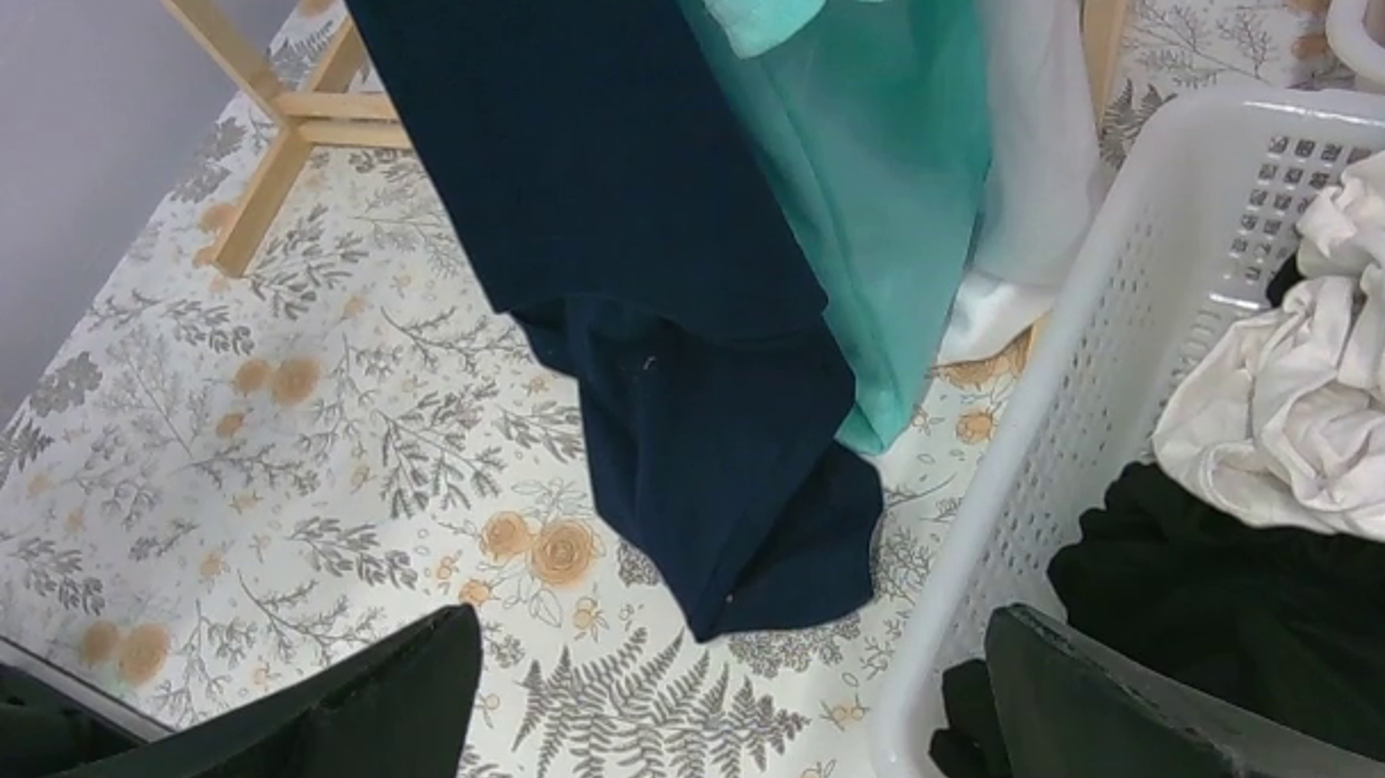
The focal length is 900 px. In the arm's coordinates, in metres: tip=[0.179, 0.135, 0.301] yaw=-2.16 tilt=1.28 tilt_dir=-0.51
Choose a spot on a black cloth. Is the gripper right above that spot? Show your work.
Black cloth: at (576, 133)
Going straight down, the gripper lands at: (882, 762)
Gap right in the picture ≈ -0.056 m
Gap up in the picture ≈ 0.158 m
Picture right, in the arm's axes = (cos(yaw), sin(yaw)) = (cos(-2.16), sin(-2.16)) = (-0.556, -0.831)
Picture up, in the arm's axes = (-sin(yaw), cos(yaw)) = (0.831, -0.556)
Move = gap right × picture right + gap up × picture up = -0.056 × (-0.556, -0.831) + 0.158 × (0.831, -0.556) = (0.162, -0.041) m
New position = tip + move = (0.179, 0.135) + (0.162, -0.041) = (0.341, 0.094) m
Length of the move = √(0.162² + (-0.041)²) = 0.167 m
Lined up (within 0.02 m)? 0.167 ≥ 0.02, so no
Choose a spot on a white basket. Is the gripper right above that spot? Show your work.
White basket: at (1183, 247)
Going straight down, the gripper lands at: (882, 762)
Gap right in the picture ≈ 0.156 m
Gap up in the picture ≈ 0.244 m
Picture right, in the arm's axes = (cos(yaw), sin(yaw)) = (cos(-2.16), sin(-2.16)) = (-0.556, -0.831)
Picture up, in the arm's axes = (-sin(yaw), cos(yaw)) = (0.831, -0.556)
Move = gap right × picture right + gap up × picture up = 0.156 × (-0.556, -0.831) + 0.244 × (0.831, -0.556) = (0.116, -0.265) m
New position = tip + move = (0.179, 0.135) + (0.116, -0.265) = (0.295, -0.130) m
Length of the move = √(0.116² + (-0.265)²) = 0.289 m
Lined up (within 0.02 m)? 0.289 ≥ 0.02, so no
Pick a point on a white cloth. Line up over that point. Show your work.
White cloth: at (1315, 423)
Going straight down, the gripper lands at: (882, 762)
Gap right in the picture ≈ 0.172 m
Gap up in the picture ≈ 0.119 m
Picture right, in the arm's axes = (cos(yaw), sin(yaw)) = (cos(-2.16), sin(-2.16)) = (-0.556, -0.831)
Picture up, in the arm's axes = (-sin(yaw), cos(yaw)) = (0.831, -0.556)
Move = gap right × picture right + gap up × picture up = 0.172 × (-0.556, -0.831) + 0.119 × (0.831, -0.556) = (0.003, -0.209) m
New position = tip + move = (0.179, 0.135) + (0.003, -0.209) = (0.182, -0.074) m
Length of the move = √(0.003² + (-0.209)²) = 0.209 m
Already lined up (within 0.02 m)? 0.209 ≥ 0.02, so no
